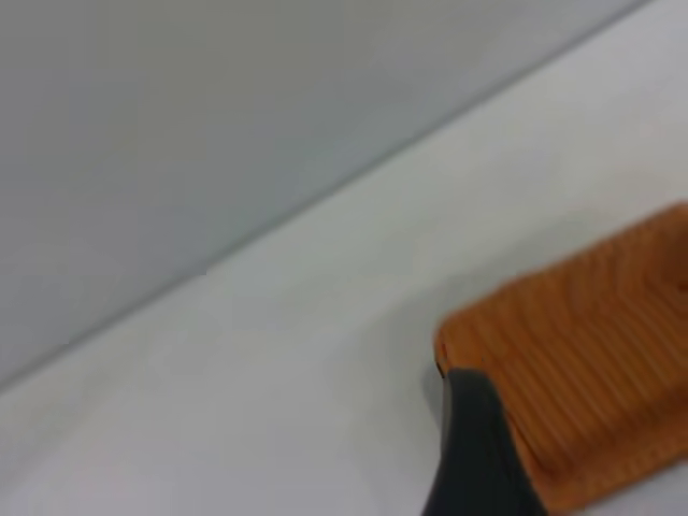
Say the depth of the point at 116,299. about 31.9 inches
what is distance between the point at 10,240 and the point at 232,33 about 12.0 inches
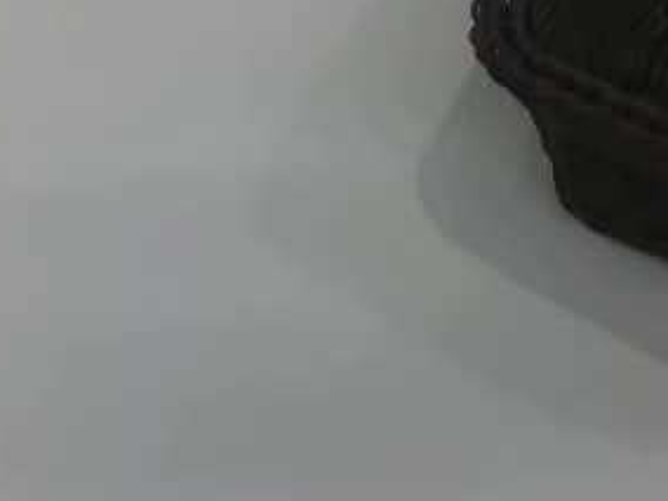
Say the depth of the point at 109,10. about 23.3 inches
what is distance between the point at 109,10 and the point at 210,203 about 4.0 inches
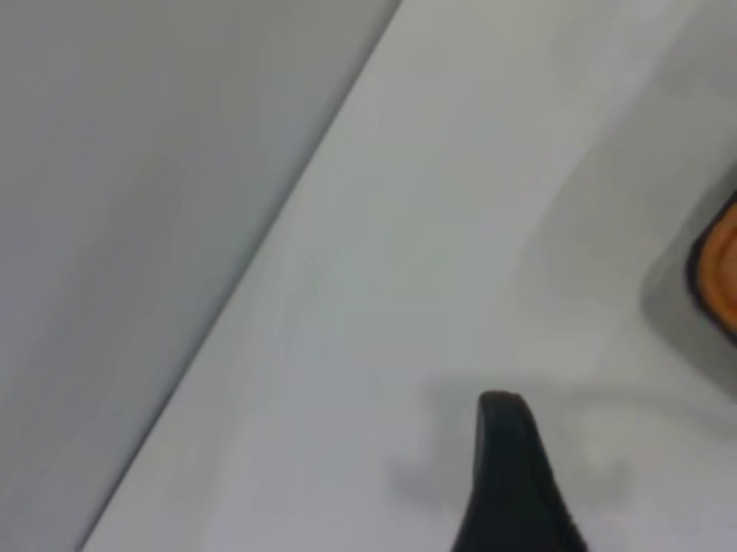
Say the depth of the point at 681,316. about 19.8 inches
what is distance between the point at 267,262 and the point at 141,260 about 4.7 inches
